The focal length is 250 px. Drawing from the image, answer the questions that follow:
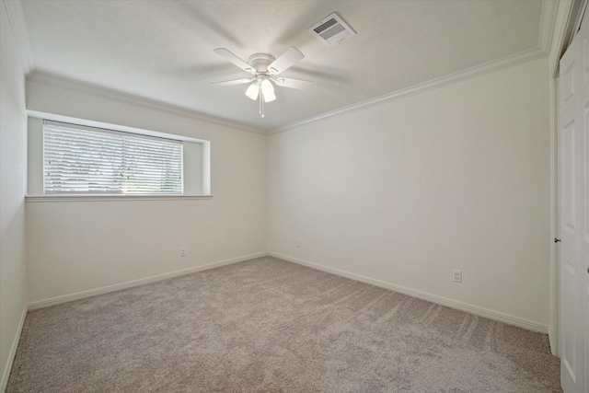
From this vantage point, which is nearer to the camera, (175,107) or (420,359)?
(420,359)

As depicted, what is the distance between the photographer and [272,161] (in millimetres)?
4773

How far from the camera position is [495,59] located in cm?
228

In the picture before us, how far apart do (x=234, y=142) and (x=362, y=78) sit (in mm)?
2520

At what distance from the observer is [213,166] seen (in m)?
4.13

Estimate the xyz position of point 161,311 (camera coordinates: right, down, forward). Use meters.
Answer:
(-1.37, 1.19, 2.57)

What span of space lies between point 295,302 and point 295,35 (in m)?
2.58

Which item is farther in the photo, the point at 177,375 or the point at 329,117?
the point at 329,117

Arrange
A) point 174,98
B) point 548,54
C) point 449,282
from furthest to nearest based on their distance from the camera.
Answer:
point 174,98 > point 449,282 > point 548,54

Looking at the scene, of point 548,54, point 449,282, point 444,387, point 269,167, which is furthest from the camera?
point 269,167

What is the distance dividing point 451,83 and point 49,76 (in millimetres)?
4212

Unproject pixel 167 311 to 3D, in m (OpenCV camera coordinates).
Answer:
(-1.31, 1.19, 2.57)

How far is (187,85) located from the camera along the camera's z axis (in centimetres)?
281

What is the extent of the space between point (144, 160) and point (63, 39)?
72.7 inches

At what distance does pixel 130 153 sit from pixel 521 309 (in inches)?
190

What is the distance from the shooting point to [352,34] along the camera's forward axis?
1897mm

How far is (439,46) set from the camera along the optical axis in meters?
2.10

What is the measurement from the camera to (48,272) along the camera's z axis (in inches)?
106

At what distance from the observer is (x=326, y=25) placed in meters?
1.80

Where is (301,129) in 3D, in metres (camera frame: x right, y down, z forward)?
(0.12, -1.14, 4.24)

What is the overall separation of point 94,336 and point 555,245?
3755mm

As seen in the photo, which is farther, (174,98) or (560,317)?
(174,98)

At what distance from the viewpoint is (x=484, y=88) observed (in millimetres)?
2424
